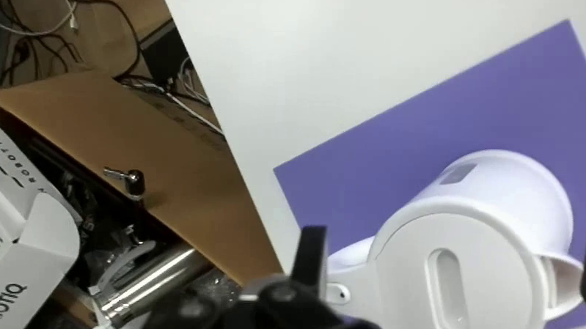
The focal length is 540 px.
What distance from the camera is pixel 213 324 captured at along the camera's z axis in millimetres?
109

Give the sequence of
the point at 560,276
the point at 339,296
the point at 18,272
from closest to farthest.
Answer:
the point at 560,276, the point at 339,296, the point at 18,272

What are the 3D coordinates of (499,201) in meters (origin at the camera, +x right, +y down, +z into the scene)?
(0.134, 0.024, 0.334)

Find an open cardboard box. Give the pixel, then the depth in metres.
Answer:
[127,146], 1.175 metres

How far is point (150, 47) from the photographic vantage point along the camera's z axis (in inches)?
61.95

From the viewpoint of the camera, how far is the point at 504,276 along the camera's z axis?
31.6 centimetres

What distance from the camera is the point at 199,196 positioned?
1.11 metres

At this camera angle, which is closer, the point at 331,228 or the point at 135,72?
the point at 331,228

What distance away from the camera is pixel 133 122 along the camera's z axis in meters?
1.26

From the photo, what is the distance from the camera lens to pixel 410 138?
1.697ft

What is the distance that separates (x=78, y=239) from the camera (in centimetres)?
108.8

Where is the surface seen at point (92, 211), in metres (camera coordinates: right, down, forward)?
(-0.384, 0.093, 1.094)

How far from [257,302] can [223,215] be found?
98.6cm

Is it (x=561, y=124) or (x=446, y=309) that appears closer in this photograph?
(x=446, y=309)

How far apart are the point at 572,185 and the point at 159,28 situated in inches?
51.59

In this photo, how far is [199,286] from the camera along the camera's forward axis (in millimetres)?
1111

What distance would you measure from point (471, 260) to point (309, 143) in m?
0.28

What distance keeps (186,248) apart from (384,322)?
2.372 ft
